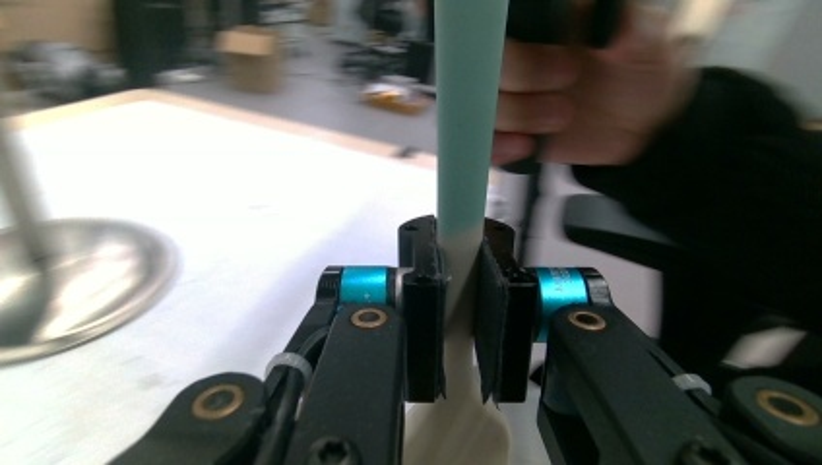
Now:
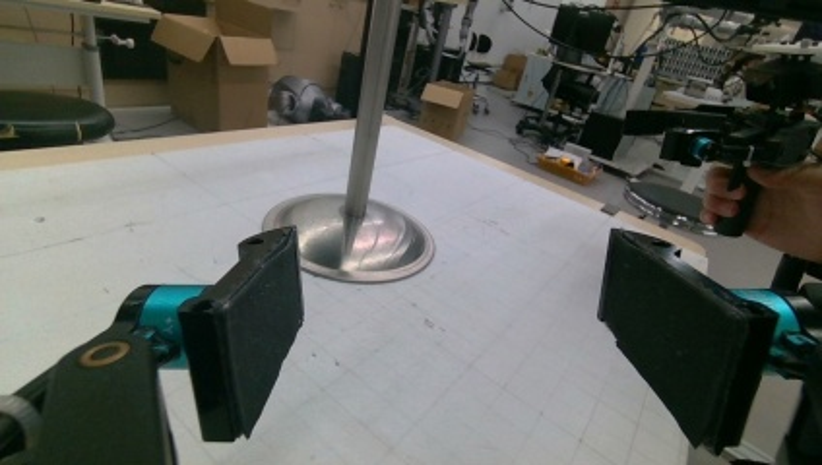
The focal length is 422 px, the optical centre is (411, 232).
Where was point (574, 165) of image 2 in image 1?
[398, 97]
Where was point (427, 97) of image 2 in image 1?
[225, 48]
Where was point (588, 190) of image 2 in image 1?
[414, 122]
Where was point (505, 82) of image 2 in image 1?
[321, 18]
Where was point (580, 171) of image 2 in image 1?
[406, 102]
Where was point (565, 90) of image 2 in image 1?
[379, 19]
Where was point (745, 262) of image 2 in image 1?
hidden
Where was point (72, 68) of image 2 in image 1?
out of view
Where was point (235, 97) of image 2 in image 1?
out of view
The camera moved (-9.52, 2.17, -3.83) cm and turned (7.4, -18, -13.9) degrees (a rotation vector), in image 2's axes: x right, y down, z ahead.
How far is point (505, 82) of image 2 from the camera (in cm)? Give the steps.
Match in image 1: (321, 18)
Lens distortion: small
Corrected for the turn = (321, 18) rotated by (-7.4, 18, 13.9) degrees = (500, 84)
Disparity in x = 500 - 505 = -5 px, too small to triangulate
Estimated depth ≈ 450.0 cm
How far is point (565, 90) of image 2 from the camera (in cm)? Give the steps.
Match in image 1: (379, 19)
Lens distortion: small
Corrected for the turn = (379, 19) rotated by (-7.4, 18, 13.9) degrees = (556, 90)
Disparity in x = 556 - 565 = -9 px, too small to triangulate
Estimated depth ≈ 367.5 cm
